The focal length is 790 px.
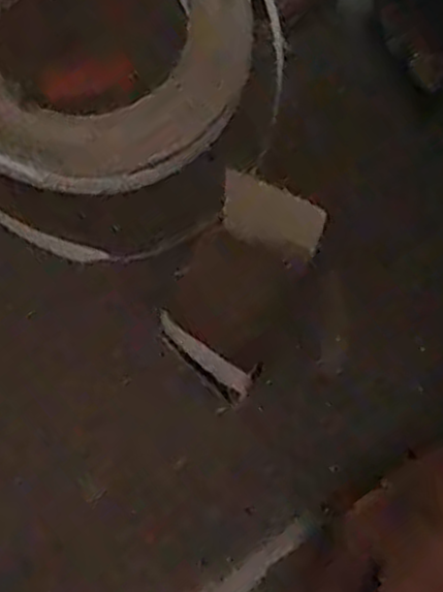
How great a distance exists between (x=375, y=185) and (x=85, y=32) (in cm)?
18.0

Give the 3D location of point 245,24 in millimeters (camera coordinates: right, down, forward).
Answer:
(13, -144, 423)

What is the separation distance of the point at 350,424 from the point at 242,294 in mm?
87

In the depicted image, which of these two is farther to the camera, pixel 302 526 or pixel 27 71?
pixel 27 71

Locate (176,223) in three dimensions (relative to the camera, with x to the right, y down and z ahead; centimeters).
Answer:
(-2.4, -3.8, 42.0)

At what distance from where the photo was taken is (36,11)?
0.449m

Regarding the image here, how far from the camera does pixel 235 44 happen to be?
16.67 inches

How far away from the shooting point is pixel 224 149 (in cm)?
43.0

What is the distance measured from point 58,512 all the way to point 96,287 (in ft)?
0.379

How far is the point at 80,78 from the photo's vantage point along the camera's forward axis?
1.437 feet

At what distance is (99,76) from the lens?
436 mm

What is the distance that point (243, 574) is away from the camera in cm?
37.8

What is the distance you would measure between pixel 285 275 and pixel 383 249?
0.052 meters

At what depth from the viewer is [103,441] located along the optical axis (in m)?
0.408

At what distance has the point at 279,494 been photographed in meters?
0.382

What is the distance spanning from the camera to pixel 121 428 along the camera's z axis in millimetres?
409

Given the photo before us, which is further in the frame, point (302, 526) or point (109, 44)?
point (109, 44)

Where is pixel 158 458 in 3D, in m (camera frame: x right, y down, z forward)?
(-0.032, 0.082, 0.403)

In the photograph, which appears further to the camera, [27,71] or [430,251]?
[27,71]

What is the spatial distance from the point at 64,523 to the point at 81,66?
0.241 metres
